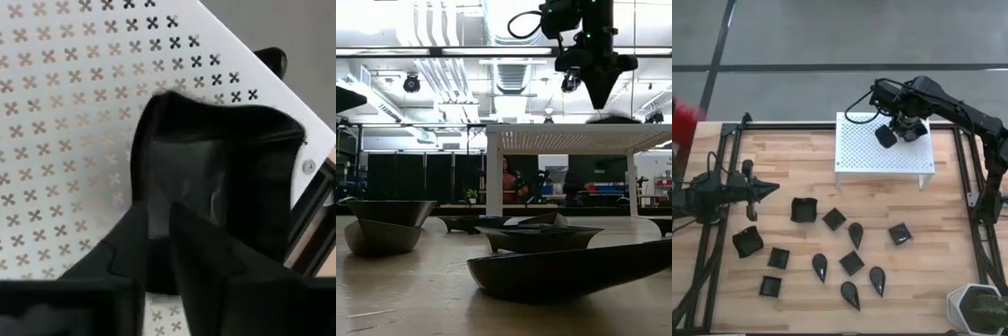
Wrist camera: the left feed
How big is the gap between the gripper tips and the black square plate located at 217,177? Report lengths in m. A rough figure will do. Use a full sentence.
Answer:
The distance from the fingertips to the black square plate located at 217,177 is 0.08 m.
